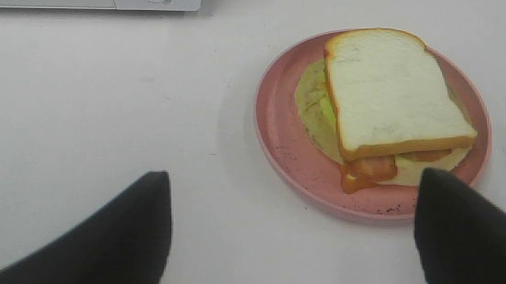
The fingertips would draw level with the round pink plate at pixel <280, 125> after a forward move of 11 inches.
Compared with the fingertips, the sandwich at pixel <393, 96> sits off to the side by 4 inches right.
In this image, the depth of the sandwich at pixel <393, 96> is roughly 16 inches.
